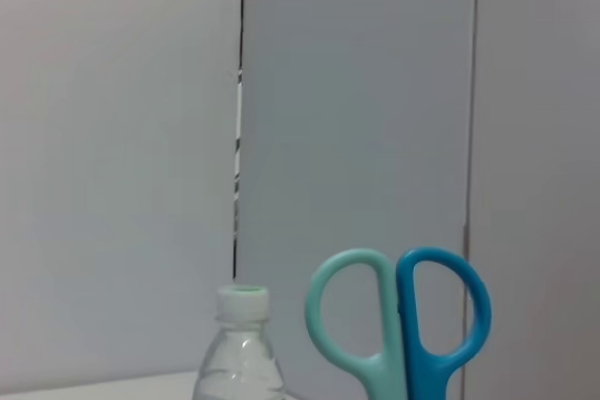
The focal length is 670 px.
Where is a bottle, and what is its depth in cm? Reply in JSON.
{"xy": [240, 394], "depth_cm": 39.5}
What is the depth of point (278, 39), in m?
0.825
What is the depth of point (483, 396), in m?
0.559
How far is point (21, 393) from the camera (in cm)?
77.9
